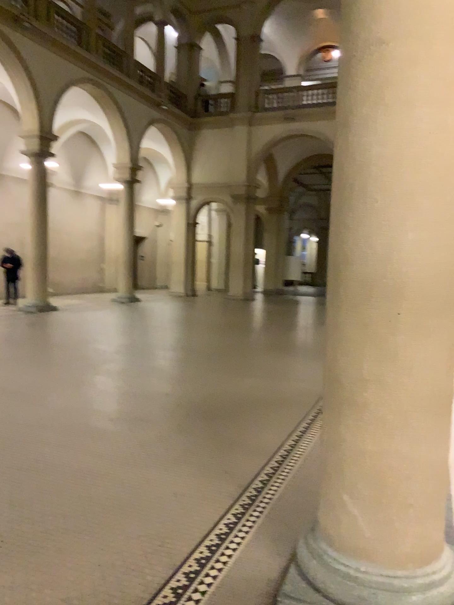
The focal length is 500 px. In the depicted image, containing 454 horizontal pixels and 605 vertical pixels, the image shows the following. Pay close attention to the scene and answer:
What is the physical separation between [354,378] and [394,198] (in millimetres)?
718

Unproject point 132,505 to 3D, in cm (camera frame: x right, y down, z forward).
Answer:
(-55, 124, 297)

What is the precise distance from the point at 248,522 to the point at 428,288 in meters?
1.71

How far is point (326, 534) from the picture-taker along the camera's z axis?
215 centimetres

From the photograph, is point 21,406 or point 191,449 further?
point 21,406

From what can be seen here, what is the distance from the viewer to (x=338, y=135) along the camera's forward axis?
6.89 ft

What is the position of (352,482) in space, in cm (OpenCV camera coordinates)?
(51, 75, 203)

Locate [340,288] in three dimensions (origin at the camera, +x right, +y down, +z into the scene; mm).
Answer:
(463, -30, 2037)

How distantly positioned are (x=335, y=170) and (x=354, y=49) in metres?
0.46

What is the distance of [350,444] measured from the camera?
2037mm

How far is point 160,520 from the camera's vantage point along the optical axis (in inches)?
111

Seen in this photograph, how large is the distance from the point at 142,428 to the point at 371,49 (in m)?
3.41

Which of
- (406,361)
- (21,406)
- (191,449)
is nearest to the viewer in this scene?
(406,361)

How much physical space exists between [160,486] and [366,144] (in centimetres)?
242

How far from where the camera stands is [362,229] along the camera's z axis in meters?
1.98

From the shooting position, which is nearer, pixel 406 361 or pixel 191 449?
pixel 406 361

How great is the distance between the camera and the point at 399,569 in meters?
2.00

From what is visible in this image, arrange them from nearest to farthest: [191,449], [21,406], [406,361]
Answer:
1. [406,361]
2. [191,449]
3. [21,406]

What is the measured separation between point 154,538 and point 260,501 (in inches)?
29.0

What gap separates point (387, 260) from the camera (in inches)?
76.2

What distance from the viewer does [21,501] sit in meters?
2.99

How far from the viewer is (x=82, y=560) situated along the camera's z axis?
242 centimetres
